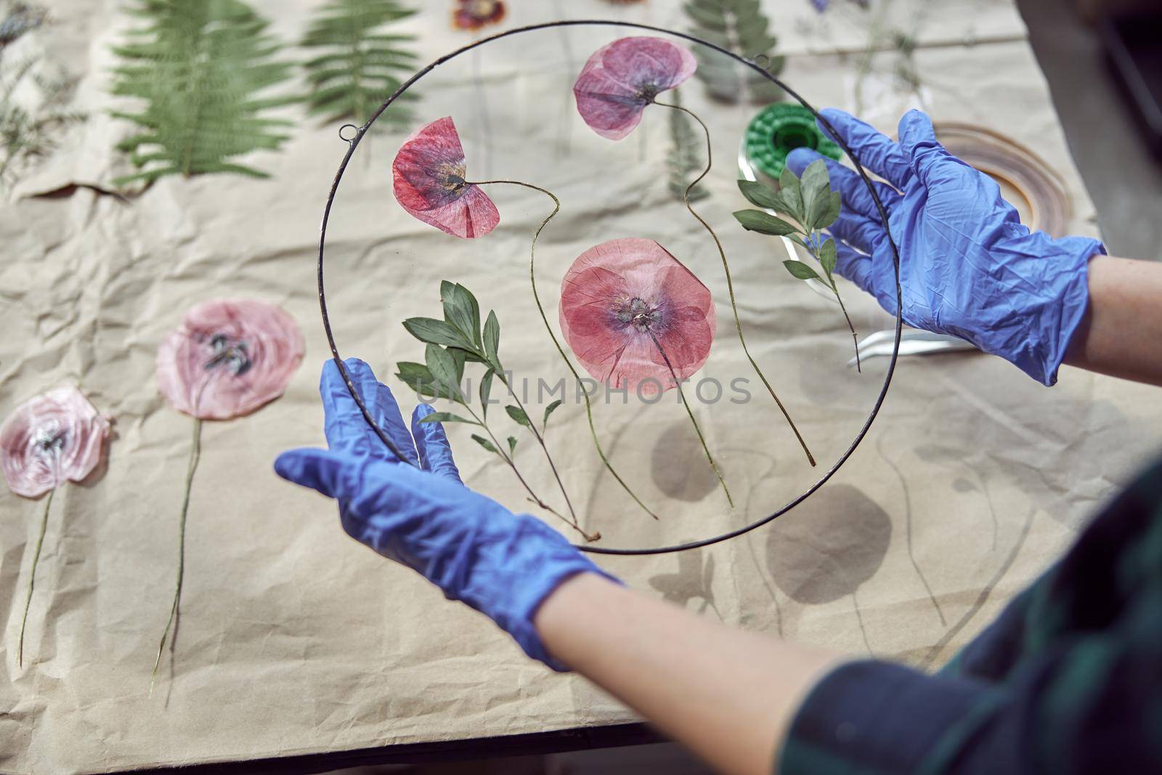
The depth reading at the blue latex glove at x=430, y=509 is 0.442m.
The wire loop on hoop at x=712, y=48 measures 0.313m across.
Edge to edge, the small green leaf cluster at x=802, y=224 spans 0.055m.
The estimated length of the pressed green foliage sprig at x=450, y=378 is 0.146m.
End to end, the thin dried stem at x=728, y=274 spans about 0.230m.
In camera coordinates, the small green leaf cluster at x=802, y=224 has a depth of 0.543m.
